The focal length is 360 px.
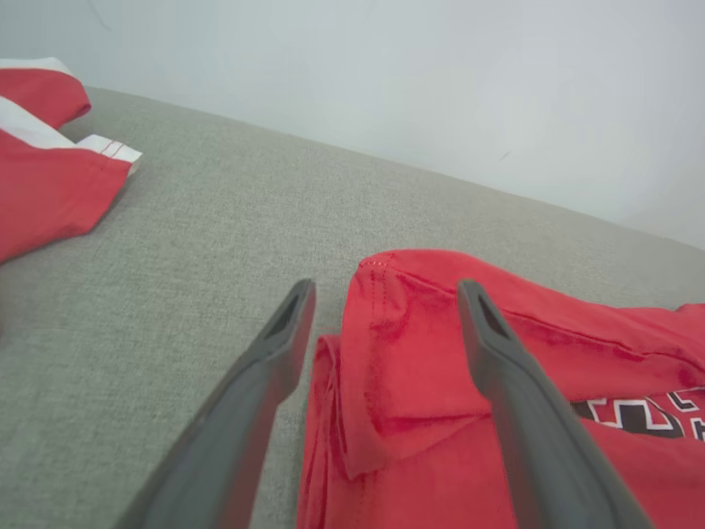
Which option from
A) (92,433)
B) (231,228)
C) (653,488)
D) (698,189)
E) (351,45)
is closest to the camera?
(92,433)

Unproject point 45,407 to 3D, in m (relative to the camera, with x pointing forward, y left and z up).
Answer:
(0.129, 0.106, -0.049)

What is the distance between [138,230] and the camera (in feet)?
0.638

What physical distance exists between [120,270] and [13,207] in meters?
0.054

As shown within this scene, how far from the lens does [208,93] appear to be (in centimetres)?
47.0

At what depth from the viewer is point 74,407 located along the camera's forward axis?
0.131m

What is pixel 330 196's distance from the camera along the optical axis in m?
0.270

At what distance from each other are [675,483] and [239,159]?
32.2 centimetres

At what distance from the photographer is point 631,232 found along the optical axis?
0.434 metres

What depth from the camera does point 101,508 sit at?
11.5 centimetres

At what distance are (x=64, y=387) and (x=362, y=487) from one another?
0.112 metres

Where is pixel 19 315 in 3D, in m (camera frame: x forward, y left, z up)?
(0.147, 0.132, -0.020)

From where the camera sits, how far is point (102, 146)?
0.208m

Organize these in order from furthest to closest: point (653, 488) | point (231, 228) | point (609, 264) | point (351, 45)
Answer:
point (351, 45), point (609, 264), point (231, 228), point (653, 488)

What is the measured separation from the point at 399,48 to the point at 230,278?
1.327ft

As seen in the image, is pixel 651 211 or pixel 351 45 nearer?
pixel 351 45

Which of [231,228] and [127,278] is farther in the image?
[231,228]

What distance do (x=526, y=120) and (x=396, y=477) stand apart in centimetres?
54.9

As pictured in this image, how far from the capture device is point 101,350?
0.146 meters

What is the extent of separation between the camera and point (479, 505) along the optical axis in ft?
0.420

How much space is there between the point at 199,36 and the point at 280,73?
10.0 cm

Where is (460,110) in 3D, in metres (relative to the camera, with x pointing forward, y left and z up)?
(0.503, -0.156, 0.224)

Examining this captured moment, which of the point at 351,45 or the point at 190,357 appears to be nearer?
the point at 190,357
